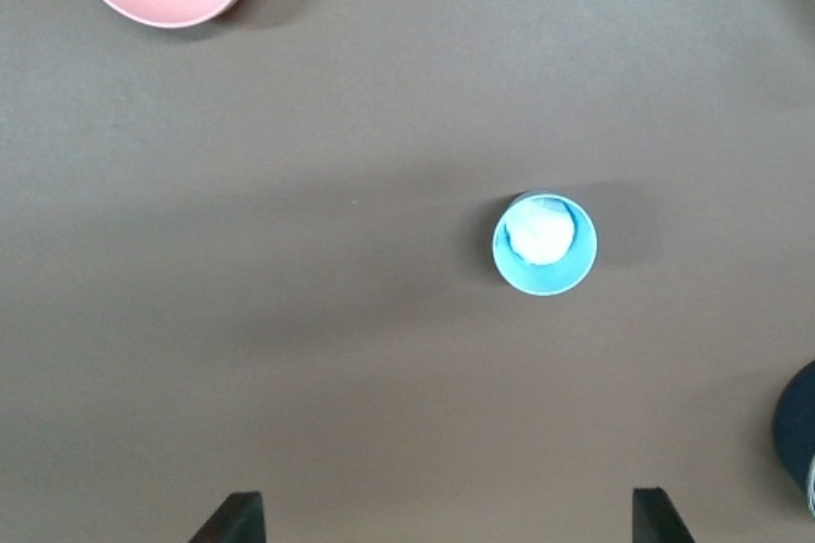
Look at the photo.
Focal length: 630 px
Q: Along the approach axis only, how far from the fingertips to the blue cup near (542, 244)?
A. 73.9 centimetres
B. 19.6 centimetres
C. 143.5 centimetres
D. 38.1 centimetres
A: D. 38.1 centimetres
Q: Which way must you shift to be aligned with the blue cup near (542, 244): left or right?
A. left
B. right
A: B. right
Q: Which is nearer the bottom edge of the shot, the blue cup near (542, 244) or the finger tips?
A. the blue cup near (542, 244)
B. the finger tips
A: B. the finger tips
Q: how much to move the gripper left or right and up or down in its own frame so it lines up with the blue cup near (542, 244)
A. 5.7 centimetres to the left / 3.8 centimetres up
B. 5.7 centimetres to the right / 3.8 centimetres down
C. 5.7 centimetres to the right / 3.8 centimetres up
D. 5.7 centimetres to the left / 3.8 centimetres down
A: C. 5.7 centimetres to the right / 3.8 centimetres up
